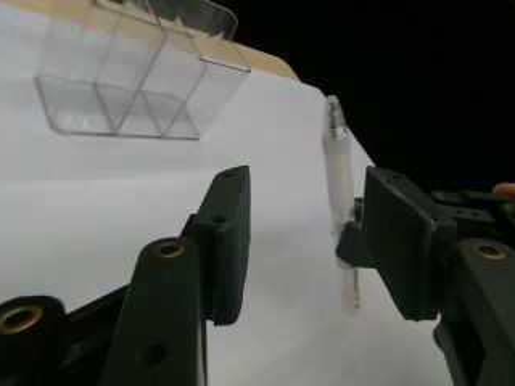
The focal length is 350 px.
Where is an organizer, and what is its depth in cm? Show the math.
Pixel: (144, 69)
Opposite edges: (37, 69), (250, 69)
Size in pixels = 250 - 37 = 213 px
Real size ~ 15.3 cm
Depth = focal length * real size / size in pixels = 350 * 15.3 / 213 = 25.1 cm
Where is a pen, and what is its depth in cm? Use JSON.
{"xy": [337, 132], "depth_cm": 14.3}
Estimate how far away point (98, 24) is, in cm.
19.0
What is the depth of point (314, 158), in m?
0.467
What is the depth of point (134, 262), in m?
0.222
